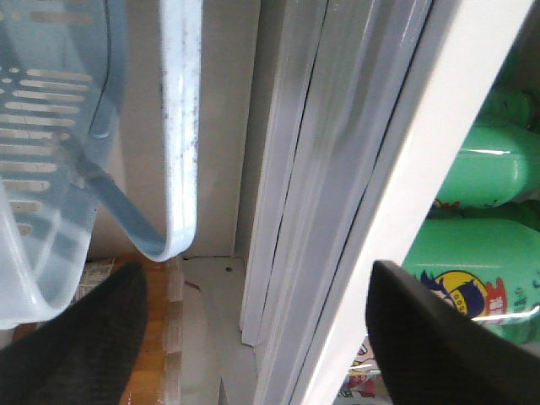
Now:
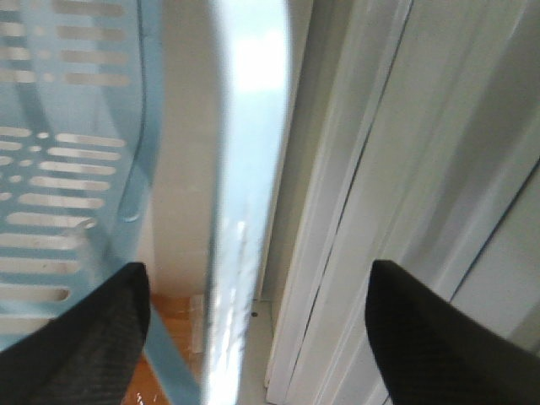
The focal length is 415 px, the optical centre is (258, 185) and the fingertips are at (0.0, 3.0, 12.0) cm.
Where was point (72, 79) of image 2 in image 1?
[40, 17]
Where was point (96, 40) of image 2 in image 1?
out of view
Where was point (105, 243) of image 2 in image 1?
[79, 150]
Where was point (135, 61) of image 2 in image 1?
[99, 2]
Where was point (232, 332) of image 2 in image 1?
[184, 137]
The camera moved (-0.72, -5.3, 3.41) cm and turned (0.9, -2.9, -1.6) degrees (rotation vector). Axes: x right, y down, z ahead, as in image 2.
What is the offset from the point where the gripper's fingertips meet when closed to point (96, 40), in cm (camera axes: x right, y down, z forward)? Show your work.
In image 1: out of view, so can't triangulate
Estimated depth ≈ 29.7 cm
Right of the camera = (x - centre x) · depth / focal length = (96 - 258) · 29.7 / 415 = -11.6 cm
Down from the camera = (y - centre y) · depth / focal length = (40 - 185) · 29.7 / 415 = -10.4 cm
Offset = (right, down, depth) - fingertips = (-11.6, -10.4, 29.7) - (0.0, 3.0, 12.0) = (-11.6, -13.4, 17.7) cm
If I closed now, would that point be between the fingertips? no
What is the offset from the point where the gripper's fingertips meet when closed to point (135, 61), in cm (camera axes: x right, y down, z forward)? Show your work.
In image 1: (99, 2)
Lens distortion: small
Without the rotation = (99, 2) rotated by (-0.9, 2.9, 1.6) degrees = (129, 9)
Parallax in y = 9 - 61 = -52 px
Pixels from centre = 9 - 185 = -176 px
Depth = (focal length · move down - pixels from centre · move ahead) / parallax = (415 · (-5.3) - (-176) · 3.41) / (-52) = (-2199.5 - (-600.16)) / (-52) = -1599.34 / (-52) = 30.8 cm
Right of the camera = (x - centre x) · depth / focal length = (135 - 258) · 30.8 / 415 = -9.1 cm
Down from the camera = (y - centre y) · depth / focal length = (61 - 185) · 30.8 / 415 = -9.2 cm
Offset = (right, down, depth) - fingertips = (-9.1, -9.2, 30.8) - (0.0, 3.0, 12.0) = (-9.1, -12.2, 18.8) cm
If I closed now, would that point be between the fingertips? no
